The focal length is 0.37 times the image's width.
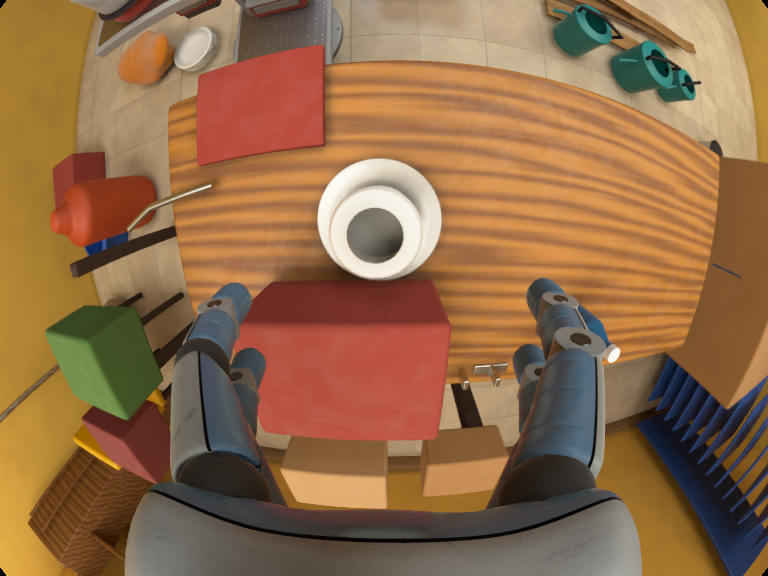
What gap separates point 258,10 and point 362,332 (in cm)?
121.9

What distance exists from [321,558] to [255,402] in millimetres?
104

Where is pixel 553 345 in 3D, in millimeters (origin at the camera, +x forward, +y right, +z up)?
(74, 50, -17)

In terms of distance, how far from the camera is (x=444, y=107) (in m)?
0.446

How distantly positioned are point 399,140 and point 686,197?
0.840 metres

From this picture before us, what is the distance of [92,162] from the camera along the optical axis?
1011 millimetres

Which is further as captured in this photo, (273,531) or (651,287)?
(651,287)

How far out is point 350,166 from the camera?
477 mm

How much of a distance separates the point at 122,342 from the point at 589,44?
2029 mm

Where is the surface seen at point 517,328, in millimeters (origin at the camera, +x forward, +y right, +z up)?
(606, 307, -93)

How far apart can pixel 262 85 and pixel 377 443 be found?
0.885 m

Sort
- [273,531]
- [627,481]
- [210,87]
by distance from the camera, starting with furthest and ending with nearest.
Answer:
[627,481]
[210,87]
[273,531]

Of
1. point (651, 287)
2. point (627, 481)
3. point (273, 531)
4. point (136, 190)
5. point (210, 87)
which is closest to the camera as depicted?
point (273, 531)

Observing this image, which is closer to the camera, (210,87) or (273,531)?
(273,531)

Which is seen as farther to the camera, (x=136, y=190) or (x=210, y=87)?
(x=136, y=190)

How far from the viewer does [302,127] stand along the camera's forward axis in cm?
44.6

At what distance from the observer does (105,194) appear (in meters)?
0.844

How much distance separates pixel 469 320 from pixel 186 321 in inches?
67.91

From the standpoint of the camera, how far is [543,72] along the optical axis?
981 mm

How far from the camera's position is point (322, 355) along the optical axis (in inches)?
15.82

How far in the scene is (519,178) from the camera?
48.8cm

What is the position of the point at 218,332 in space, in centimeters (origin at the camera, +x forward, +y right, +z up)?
(8.5, -5.6, -1.5)

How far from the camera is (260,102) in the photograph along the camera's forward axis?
0.425m
